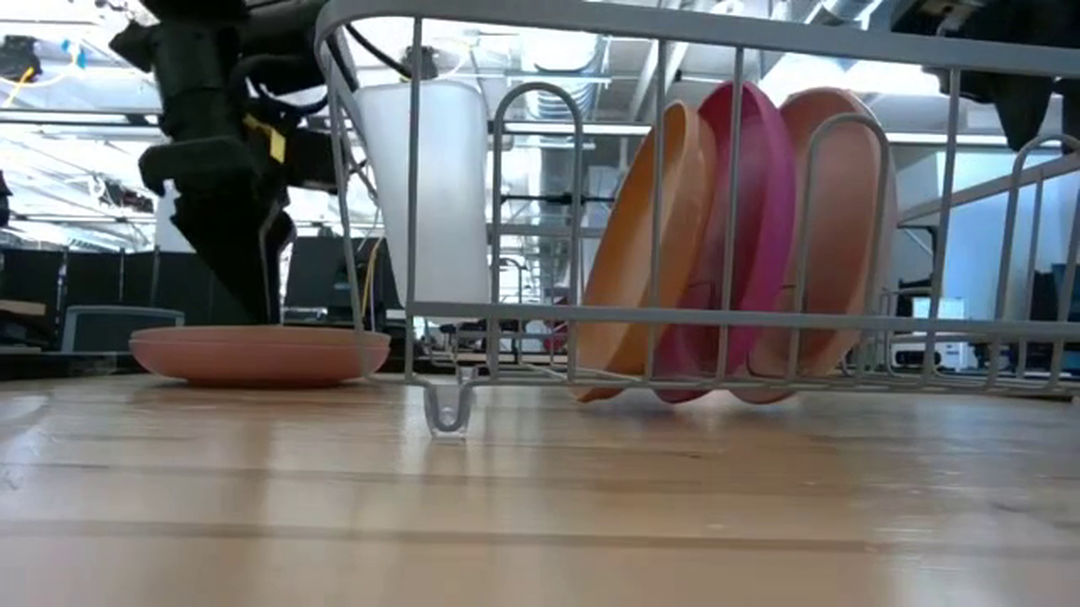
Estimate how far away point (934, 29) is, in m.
0.358
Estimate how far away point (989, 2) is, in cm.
32.6
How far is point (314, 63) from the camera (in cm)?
38.3
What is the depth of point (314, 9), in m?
0.374
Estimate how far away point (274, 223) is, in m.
0.470
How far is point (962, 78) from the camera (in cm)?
39.9
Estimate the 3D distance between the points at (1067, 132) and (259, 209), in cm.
49.6
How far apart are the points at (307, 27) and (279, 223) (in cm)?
16.9
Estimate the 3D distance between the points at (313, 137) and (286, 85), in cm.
4.5
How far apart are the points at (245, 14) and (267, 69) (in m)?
0.039
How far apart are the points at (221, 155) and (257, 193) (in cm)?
4.4
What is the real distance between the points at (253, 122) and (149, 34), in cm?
8.9
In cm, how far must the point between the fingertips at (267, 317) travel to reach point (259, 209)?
7.8
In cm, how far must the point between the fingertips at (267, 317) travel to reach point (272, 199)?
8.6
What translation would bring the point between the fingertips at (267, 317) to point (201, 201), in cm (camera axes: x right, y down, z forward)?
-1.5, -7.2, -5.1
